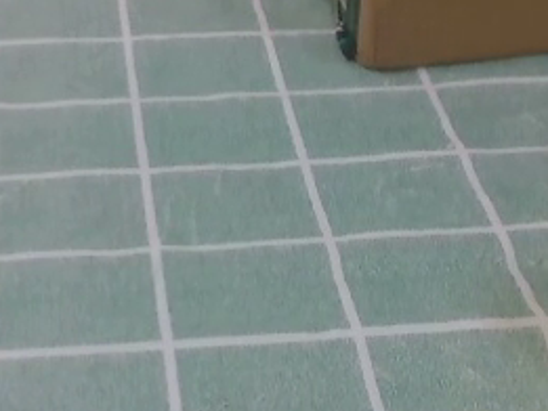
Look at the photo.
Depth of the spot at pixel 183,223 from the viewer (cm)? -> 37.7
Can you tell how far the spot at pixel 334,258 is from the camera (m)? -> 0.366
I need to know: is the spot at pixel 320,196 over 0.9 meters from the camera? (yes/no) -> no
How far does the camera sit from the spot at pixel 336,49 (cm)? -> 46.2
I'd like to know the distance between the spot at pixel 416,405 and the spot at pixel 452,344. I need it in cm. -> 2.6
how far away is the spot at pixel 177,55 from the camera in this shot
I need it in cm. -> 45.6
